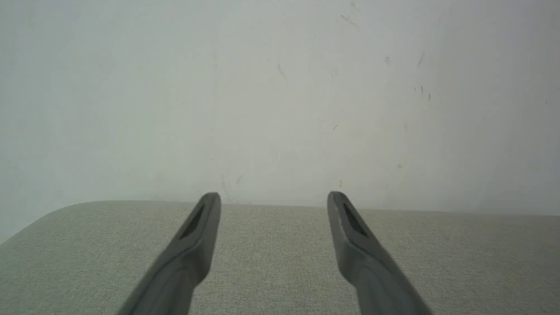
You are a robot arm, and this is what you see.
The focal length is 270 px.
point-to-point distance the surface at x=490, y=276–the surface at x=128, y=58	676 mm.
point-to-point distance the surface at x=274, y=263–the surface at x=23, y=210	706 mm.
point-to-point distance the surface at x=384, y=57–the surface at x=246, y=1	277 mm.
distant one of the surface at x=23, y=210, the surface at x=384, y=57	The surface at x=23, y=210.
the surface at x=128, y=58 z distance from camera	536 mm.
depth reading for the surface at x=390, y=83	545 mm.
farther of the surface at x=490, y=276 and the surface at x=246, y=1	The surface at x=246, y=1.
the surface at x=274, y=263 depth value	336 mm.
